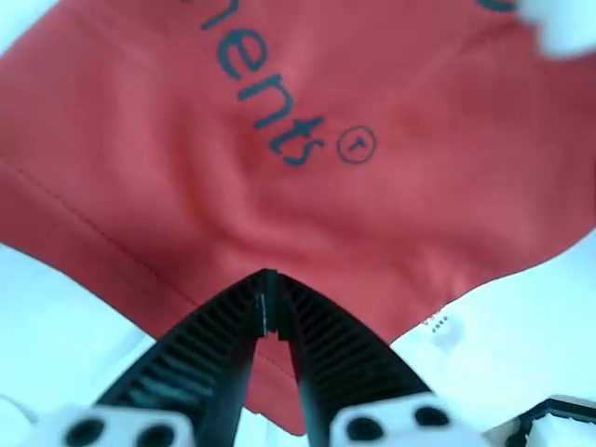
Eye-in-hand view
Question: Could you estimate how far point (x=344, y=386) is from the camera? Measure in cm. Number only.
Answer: 8.6

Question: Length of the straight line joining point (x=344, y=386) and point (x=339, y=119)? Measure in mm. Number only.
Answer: 80

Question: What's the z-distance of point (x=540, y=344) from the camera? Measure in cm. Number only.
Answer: 19.4

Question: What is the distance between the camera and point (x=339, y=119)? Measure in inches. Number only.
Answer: 5.2

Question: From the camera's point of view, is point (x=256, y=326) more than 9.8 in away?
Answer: no

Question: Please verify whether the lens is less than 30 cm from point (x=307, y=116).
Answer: yes

